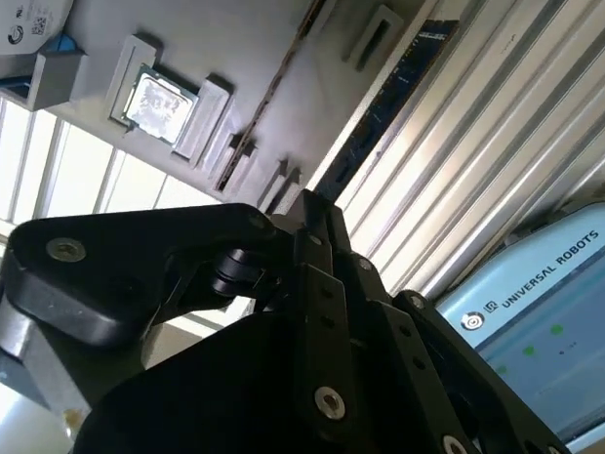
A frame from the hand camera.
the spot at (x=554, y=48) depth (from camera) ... 0.234 metres
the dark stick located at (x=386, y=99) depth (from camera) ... 0.148 metres
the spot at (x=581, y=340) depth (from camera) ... 0.305 metres
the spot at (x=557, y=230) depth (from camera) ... 0.259 metres
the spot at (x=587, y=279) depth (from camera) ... 0.277 metres
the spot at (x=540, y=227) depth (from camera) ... 0.272 metres
